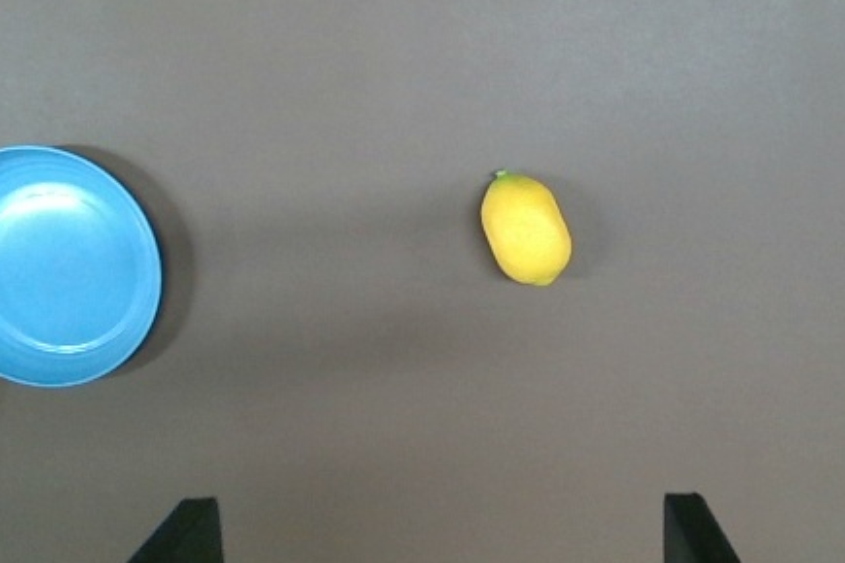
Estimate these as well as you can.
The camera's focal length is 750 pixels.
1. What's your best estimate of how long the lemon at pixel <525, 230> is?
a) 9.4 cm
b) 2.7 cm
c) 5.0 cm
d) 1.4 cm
a
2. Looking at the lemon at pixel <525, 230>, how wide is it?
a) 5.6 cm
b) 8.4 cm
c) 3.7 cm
a
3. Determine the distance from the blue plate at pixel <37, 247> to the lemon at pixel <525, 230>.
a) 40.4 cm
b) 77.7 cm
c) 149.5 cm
a
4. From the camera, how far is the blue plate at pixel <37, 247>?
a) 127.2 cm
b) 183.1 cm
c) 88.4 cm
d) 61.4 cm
d
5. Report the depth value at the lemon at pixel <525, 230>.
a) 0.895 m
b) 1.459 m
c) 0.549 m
c
